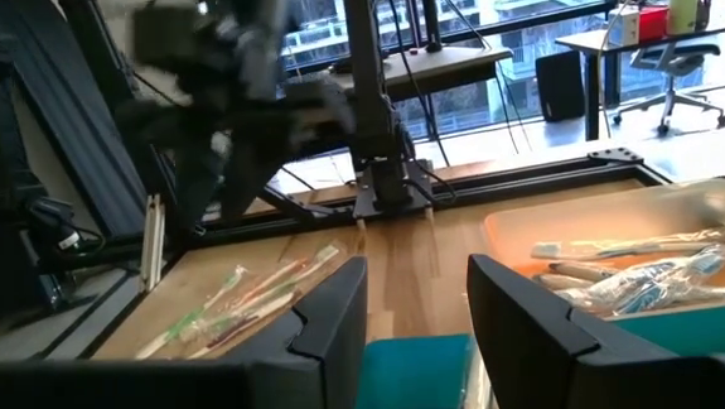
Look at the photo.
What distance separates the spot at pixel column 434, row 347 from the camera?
11.9 inches
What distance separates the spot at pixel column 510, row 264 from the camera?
17.8 inches
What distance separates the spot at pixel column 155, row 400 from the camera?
1.4 inches
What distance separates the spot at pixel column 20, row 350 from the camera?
82.9 inches
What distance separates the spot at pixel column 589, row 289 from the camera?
13.9 inches
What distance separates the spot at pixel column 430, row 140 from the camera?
145.5 inches
